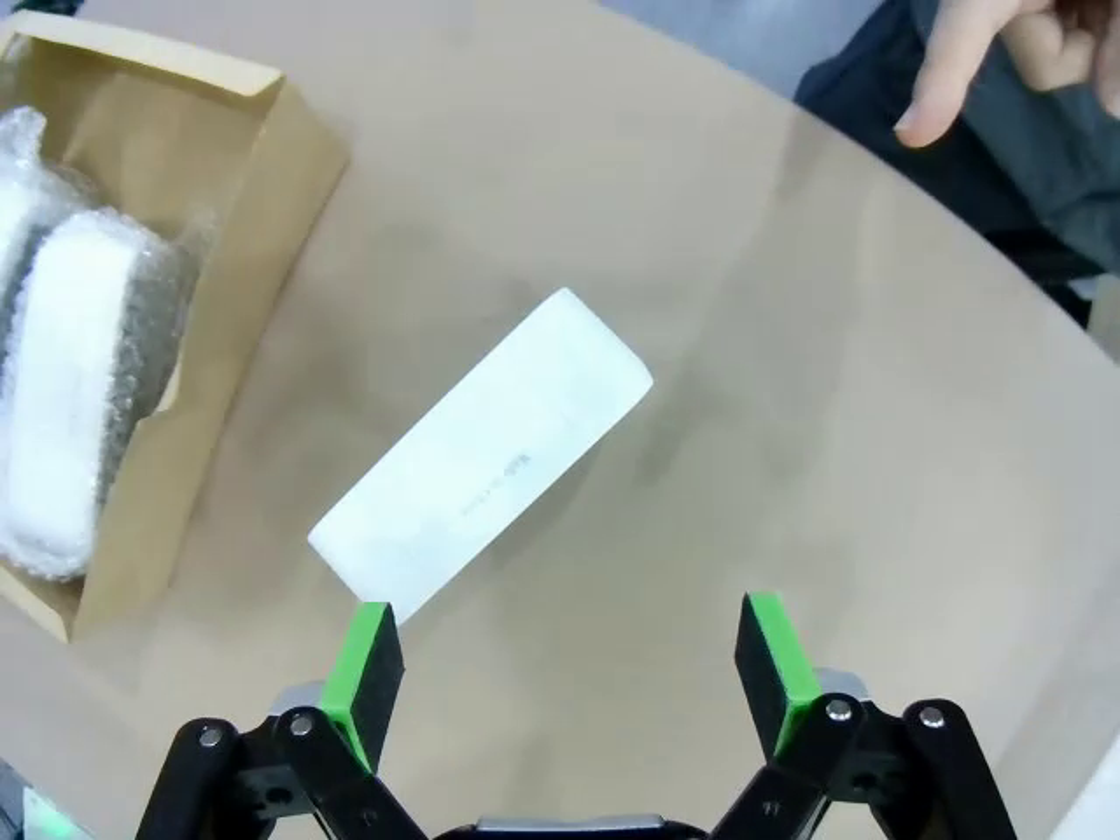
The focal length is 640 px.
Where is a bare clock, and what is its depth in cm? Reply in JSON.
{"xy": [483, 457], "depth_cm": 21.3}
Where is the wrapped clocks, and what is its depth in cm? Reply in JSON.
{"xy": [69, 349], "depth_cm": 19.7}
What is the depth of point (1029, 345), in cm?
28.8
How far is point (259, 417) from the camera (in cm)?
28.0
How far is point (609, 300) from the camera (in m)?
0.281
